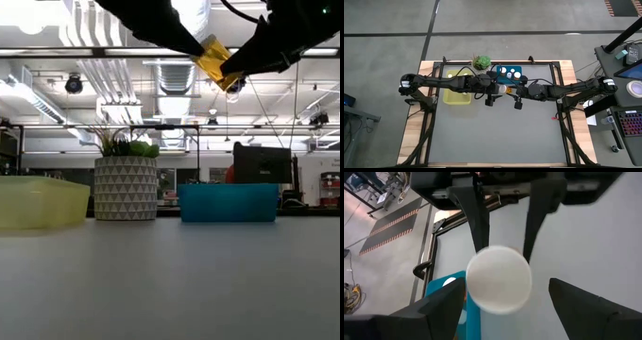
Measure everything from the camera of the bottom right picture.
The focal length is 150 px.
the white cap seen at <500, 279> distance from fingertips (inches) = 0.6
